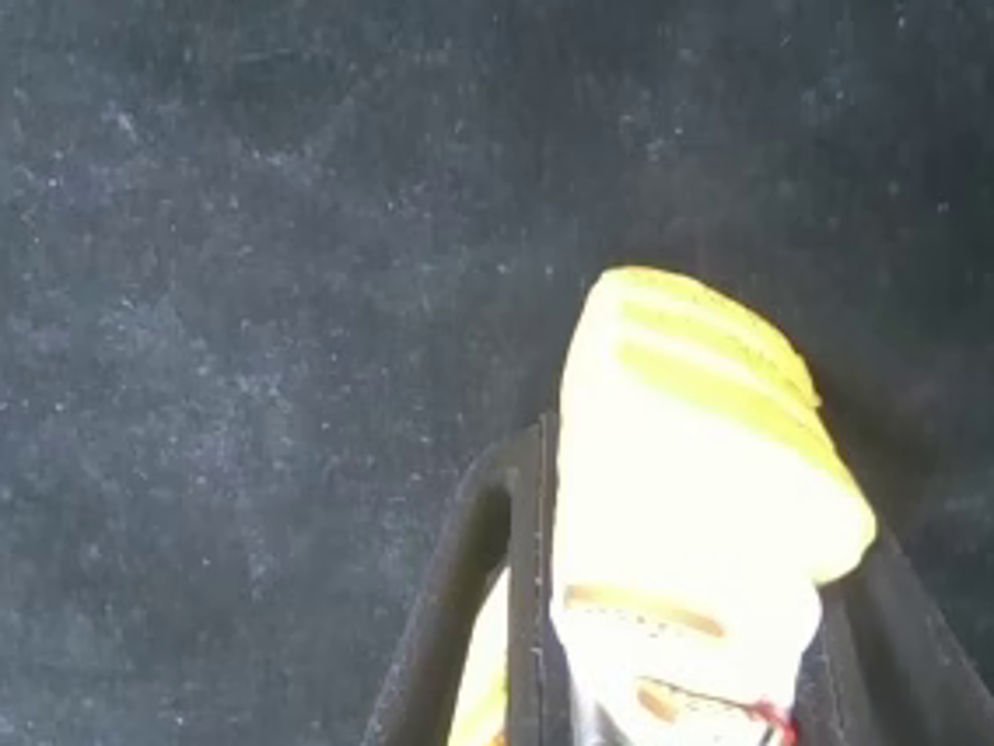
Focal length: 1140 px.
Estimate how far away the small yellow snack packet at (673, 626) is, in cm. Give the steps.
Physical size ≈ 2.1 cm
Edges: (553, 622), (812, 632)
Apparent size = √((812 − 553)² + (632 − 622)²) = 259 px
Distance from the camera = focal length × physical size ÷ apparent size = 1140 × 2.1 ÷ 259 = 9.2 cm
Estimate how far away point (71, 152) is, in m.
0.104
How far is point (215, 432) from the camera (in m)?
0.119
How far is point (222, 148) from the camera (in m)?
0.102
